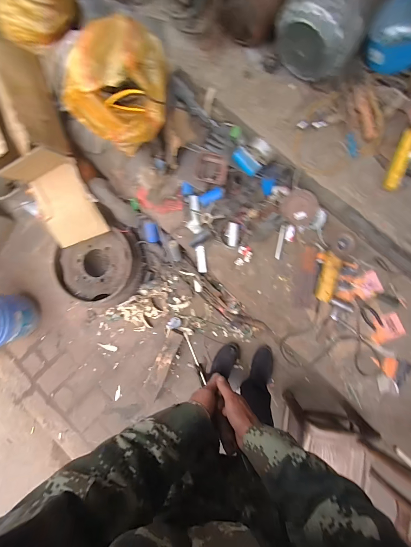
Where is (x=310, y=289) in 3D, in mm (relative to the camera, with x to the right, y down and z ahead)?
(446, 68, 1158)

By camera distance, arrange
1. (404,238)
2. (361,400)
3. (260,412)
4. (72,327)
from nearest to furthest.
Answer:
1. (404,238)
2. (361,400)
3. (260,412)
4. (72,327)

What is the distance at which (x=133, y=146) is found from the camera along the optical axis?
49.31 inches

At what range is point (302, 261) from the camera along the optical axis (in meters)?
1.154

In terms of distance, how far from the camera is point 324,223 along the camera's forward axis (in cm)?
116.7

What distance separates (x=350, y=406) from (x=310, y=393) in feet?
0.572

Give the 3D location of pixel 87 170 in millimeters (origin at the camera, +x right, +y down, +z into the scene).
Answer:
(-555, -489, 1282)

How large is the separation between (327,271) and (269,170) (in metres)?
0.477

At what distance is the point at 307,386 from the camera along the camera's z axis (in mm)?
1312

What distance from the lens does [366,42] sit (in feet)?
3.012

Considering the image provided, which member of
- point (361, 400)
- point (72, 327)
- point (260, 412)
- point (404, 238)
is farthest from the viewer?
point (72, 327)

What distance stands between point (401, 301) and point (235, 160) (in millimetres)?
890

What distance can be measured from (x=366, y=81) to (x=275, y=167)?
427mm

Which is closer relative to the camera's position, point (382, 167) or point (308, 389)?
point (382, 167)

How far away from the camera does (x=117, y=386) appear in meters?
1.440

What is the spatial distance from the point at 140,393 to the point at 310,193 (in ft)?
4.126

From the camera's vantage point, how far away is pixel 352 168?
1.022m

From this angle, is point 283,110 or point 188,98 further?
point 188,98

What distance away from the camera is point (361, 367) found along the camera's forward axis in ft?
3.676

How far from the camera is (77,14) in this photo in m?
1.091

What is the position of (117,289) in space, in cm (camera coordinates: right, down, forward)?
(-42.3, 7.5, 130.0)

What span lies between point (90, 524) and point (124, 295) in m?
1.081

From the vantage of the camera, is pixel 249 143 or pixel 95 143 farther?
pixel 95 143
